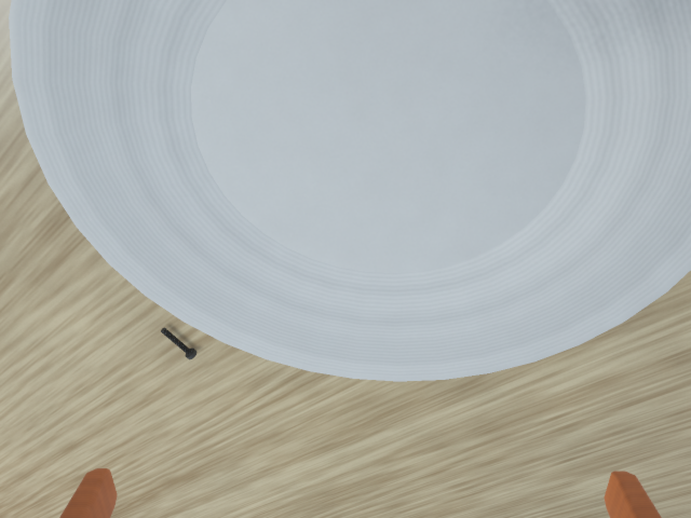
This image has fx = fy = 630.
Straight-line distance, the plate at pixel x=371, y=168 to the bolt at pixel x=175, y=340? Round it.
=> From the plate at pixel x=371, y=168 to the bolt at pixel x=175, y=340 it is 14 cm.
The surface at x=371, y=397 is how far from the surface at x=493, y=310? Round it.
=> In the real scene, the surface at x=493, y=310 and the surface at x=371, y=397 are separated by 10 cm, point to point.
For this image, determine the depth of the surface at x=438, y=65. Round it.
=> The distance from the camera to the surface at x=438, y=65 is 19 cm.
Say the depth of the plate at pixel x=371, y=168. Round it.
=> The plate at pixel x=371, y=168 has a depth from the camera of 22 cm.
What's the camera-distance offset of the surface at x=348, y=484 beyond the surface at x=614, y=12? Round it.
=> Compared with the surface at x=614, y=12, the surface at x=348, y=484 is farther from the lens by 23 cm.
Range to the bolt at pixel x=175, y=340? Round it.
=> The bolt at pixel x=175, y=340 appears at a camera distance of 30 cm.
